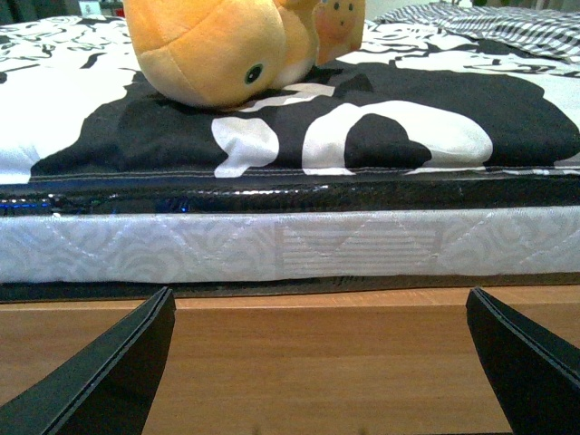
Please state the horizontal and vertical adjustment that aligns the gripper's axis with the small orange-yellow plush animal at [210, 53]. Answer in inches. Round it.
left 2 and up 2

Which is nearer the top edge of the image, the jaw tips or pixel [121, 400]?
the jaw tips

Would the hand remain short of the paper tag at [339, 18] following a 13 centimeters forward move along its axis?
yes

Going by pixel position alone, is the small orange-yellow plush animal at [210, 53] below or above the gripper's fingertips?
above

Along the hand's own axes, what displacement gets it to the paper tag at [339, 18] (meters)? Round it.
right 0.03, up 0.07 and forward 0.27

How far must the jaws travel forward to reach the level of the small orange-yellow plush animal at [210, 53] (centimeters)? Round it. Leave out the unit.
16

